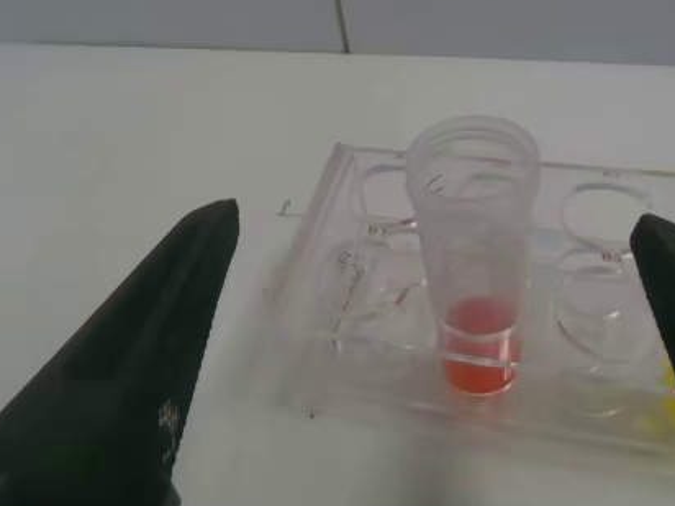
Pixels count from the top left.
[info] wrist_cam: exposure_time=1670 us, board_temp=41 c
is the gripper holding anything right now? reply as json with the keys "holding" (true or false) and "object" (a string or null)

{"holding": false, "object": null}

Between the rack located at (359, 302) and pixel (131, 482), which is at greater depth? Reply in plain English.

The rack located at (359, 302) is further.

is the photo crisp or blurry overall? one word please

blurry

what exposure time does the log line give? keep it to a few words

1670 us

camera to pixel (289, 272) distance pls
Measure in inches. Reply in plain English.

It's about 10.5 inches away.

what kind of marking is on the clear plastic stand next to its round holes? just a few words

small letter and number labels

